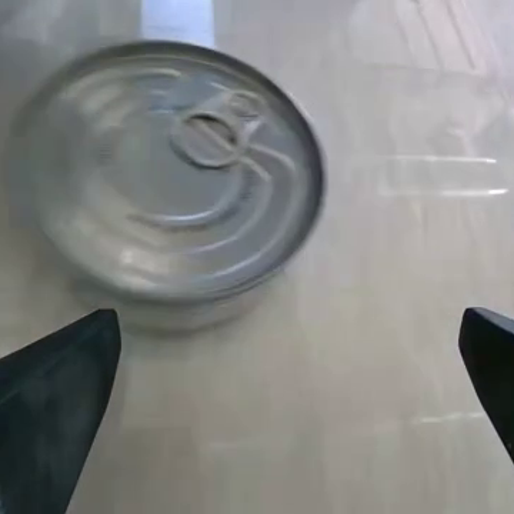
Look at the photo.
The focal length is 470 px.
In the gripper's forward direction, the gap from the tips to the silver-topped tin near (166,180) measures 38mm.
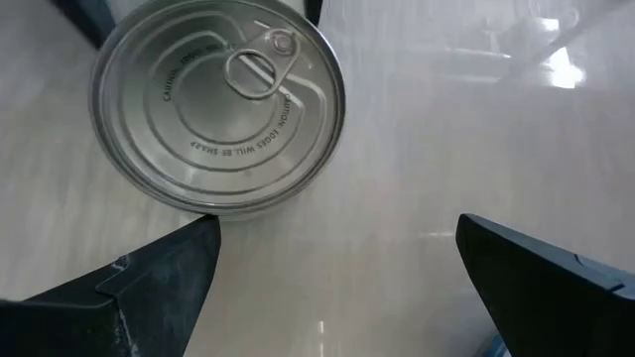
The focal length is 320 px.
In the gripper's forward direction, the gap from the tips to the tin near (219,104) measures 21mm.
